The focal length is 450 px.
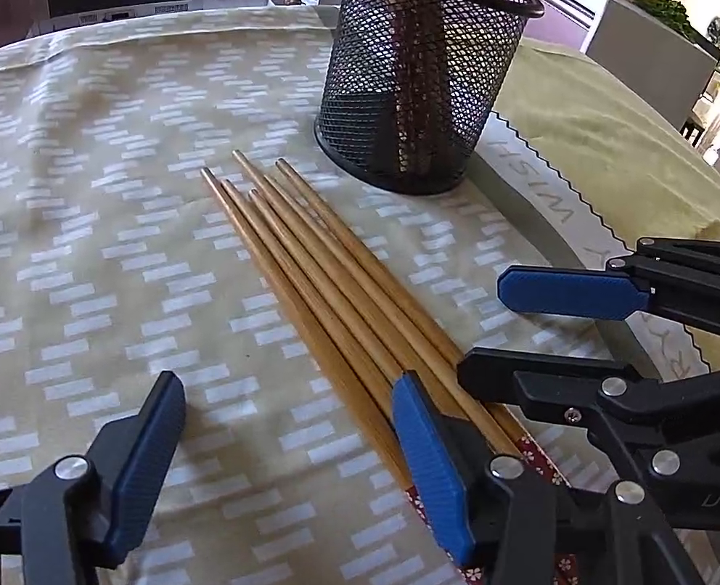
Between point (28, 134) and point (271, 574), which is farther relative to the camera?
point (28, 134)

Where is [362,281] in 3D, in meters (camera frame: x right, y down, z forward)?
(0.001, -0.004, 0.162)

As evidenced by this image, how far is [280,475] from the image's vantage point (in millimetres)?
116

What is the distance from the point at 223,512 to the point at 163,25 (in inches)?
10.76

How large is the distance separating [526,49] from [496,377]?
38.9cm

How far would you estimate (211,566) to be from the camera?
0.095 metres

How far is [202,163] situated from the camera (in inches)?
7.09

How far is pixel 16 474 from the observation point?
0.295 feet

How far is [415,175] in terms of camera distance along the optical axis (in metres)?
0.195

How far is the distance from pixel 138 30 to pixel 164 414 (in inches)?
9.64

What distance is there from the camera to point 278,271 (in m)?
0.156

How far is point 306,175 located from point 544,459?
149mm

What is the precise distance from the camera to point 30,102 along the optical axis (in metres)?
0.171

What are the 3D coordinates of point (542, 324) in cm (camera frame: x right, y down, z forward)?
(7.6, 1.4, 17.4)

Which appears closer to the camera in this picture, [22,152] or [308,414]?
[308,414]

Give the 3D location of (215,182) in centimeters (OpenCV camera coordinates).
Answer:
(-5.9, -4.6, 17.5)

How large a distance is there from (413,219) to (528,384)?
95 millimetres

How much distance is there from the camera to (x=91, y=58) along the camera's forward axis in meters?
0.197

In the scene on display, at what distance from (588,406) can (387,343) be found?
0.226 feet

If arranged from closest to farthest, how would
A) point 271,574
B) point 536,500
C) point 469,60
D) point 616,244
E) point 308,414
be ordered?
point 536,500 → point 271,574 → point 308,414 → point 469,60 → point 616,244

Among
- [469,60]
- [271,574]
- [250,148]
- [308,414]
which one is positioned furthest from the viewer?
[250,148]

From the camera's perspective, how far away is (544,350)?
0.166 meters

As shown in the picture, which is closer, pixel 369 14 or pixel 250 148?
pixel 369 14
